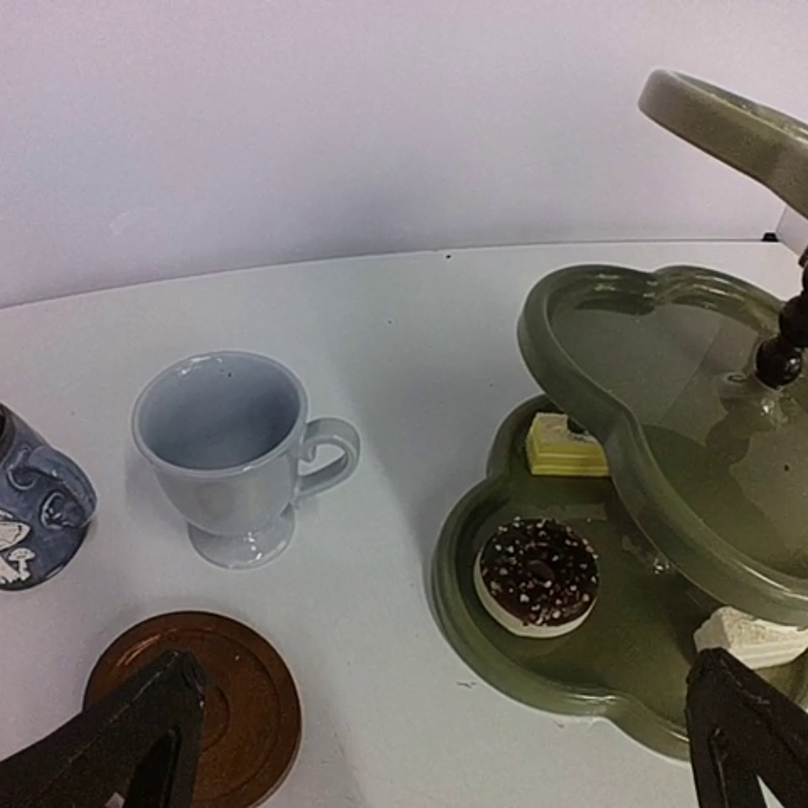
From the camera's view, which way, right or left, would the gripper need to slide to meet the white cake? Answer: Right
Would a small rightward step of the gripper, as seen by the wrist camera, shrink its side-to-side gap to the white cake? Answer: Yes
